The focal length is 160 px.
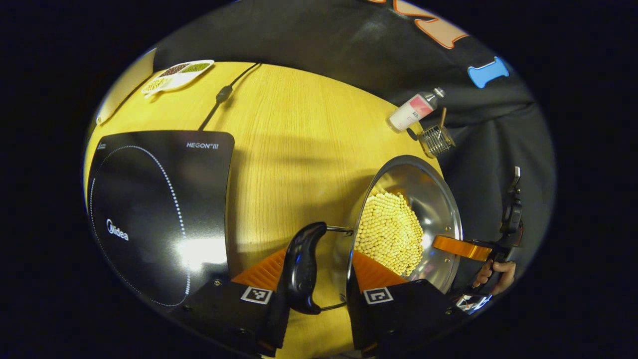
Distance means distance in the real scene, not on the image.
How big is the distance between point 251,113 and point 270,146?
0.075 m

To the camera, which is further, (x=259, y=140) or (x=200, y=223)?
(x=259, y=140)

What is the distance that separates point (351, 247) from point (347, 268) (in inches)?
0.70

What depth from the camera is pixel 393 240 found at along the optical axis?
0.202 meters

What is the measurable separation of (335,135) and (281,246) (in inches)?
8.34

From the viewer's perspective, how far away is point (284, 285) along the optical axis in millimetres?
81

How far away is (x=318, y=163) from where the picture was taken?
0.741 ft

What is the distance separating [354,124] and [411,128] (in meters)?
0.289

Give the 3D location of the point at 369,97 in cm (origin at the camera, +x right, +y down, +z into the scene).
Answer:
(14.4, -28.5, 38.2)

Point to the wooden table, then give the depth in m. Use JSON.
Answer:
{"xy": [299, 139], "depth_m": 0.226}

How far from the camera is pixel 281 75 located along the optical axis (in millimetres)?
266

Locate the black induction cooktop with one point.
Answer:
[159, 199]

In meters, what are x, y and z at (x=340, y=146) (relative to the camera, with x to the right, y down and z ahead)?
(0.034, -0.070, 0.256)

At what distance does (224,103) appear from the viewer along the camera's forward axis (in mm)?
189

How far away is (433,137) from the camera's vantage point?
38.6cm

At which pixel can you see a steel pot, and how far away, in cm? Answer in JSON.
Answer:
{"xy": [429, 195], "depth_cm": 22.5}

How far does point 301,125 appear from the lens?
237mm

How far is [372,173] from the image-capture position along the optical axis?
26.8 centimetres

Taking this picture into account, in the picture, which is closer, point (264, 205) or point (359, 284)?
point (359, 284)

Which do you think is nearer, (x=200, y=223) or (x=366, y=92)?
(x=200, y=223)
